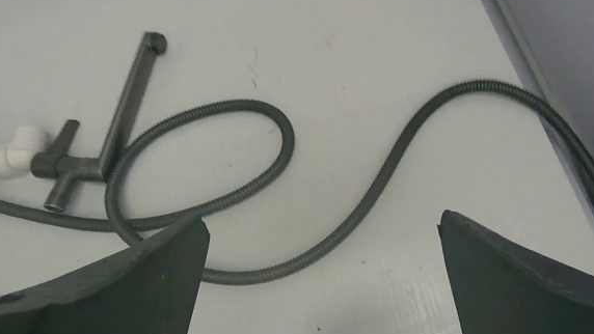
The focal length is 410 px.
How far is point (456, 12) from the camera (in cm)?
48.5
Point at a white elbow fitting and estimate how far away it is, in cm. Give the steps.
Pixel: (12, 156)
Edge pixels: (20, 127), (20, 174)
Apparent size = 174 - 127 = 47 px
Physical size ≈ 5.2 cm
Depth = focal length × physical size / apparent size = 410 × 5.2 / 47 = 45.4 cm
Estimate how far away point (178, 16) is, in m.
0.52
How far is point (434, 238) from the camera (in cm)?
39.2
